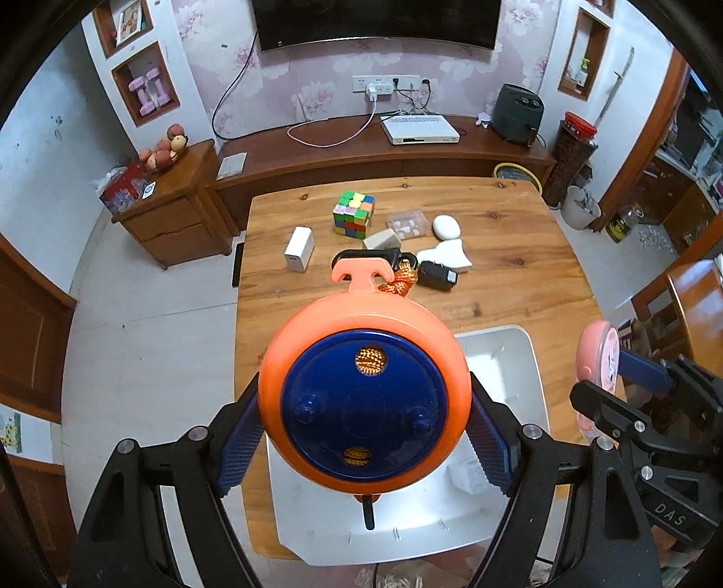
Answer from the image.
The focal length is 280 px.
Need the farther of the round orange reel and the colourful puzzle cube at (354, 213) from the camera. Reply in plain English.
The more distant is the colourful puzzle cube.

what is distance between the white charger cube at (298, 255) and the white tray at (510, 362)
Reply in plain English.
I'd say 13.1in.

